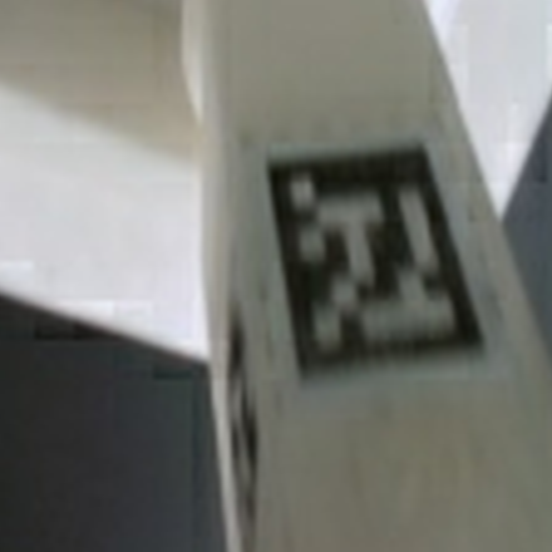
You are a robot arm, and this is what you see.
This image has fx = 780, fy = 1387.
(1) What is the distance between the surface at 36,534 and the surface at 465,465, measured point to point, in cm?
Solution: Approximately 16.8 cm
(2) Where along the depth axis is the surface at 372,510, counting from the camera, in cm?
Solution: Approximately 7.1 cm
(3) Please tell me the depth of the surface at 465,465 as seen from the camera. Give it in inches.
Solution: Approximately 2.9 in
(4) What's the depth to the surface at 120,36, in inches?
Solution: Approximately 5.6 in
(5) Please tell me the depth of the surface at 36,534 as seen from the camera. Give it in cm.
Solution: Approximately 21.6 cm
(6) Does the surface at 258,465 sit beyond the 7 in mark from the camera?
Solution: Nope
